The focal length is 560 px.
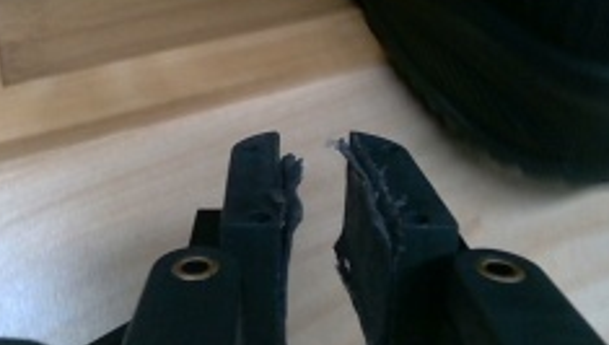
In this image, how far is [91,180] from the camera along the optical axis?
164 millimetres

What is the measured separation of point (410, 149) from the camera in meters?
0.190

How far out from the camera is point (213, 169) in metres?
0.174

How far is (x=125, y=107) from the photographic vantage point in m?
0.170

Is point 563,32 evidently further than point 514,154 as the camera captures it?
No

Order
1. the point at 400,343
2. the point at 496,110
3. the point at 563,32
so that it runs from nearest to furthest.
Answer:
the point at 400,343 → the point at 563,32 → the point at 496,110

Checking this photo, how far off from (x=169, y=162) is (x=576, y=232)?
12.9 cm

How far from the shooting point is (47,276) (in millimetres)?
148

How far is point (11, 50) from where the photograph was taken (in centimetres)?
17.7

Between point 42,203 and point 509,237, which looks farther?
point 509,237

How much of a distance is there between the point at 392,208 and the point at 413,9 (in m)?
0.113

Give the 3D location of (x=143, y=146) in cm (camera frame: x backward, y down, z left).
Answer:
(-17.4, -0.8, 5.1)

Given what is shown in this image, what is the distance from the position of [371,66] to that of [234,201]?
0.439ft

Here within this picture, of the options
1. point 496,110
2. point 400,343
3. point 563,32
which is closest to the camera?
point 400,343

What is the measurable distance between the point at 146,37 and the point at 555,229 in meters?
0.148

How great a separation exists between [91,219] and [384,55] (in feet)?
0.382

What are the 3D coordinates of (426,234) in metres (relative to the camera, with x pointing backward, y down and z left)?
(-0.080, 0.009, -0.017)

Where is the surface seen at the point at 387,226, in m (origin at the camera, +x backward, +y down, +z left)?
(-0.086, 0.008, -0.012)

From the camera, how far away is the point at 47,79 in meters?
0.169

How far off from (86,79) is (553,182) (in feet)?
0.508

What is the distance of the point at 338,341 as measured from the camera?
153 millimetres

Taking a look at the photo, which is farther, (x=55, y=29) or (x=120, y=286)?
(x=55, y=29)

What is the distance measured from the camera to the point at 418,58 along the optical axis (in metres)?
0.187
